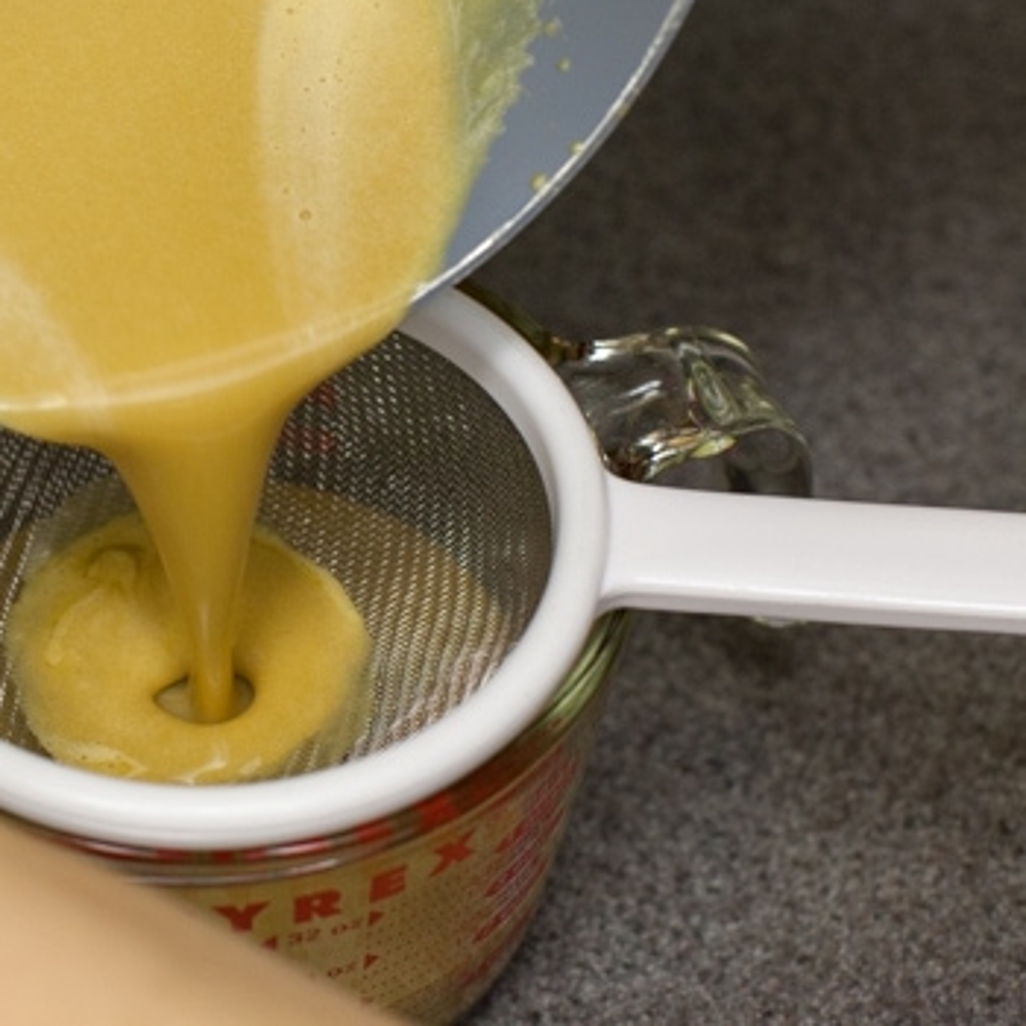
How far from the camera would you say the glass measuring cup at pixel (482,822) is, in inches? 22.6 in
For the strainer mesh at pixel (326,499) and the strainer rim at pixel (247,798), which is farther from the camera? The strainer mesh
